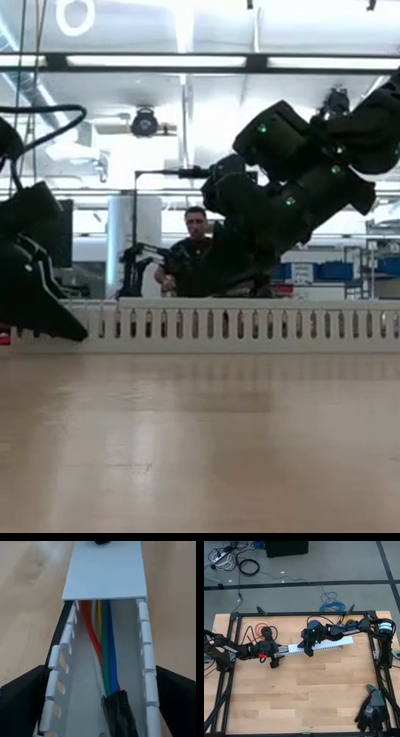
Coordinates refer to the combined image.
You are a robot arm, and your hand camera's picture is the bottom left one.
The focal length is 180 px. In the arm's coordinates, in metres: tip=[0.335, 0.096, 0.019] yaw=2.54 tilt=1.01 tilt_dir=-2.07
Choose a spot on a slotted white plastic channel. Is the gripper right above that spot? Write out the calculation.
Slotted white plastic channel: pixel (105, 574)
Going straight down, the gripper lands at: (102, 682)
Offset right in the image ≈ 0.010 m
Offset up in the image ≈ 0.064 m
Image right, in the arm's axes = (cos(yaw), sin(yaw)) = (cos(2.54), sin(2.54)) = (-0.824, 0.566)
Image up, in the arm's axes = (-sin(yaw), cos(yaw)) = (-0.566, -0.824)
Move = offset right × image right + offset up × image up = 0.010 × (-0.824, 0.566) + 0.064 × (-0.566, -0.824) = (-0.044, -0.047) m
Target = tip + move = (0.335, 0.096) + (-0.044, -0.047) = (0.291, 0.049) m
Length of the move = √((-0.044)² + (-0.047)²) = 0.064 m
Lined up (within 0.02 m)? 0.064 ≥ 0.02, so no
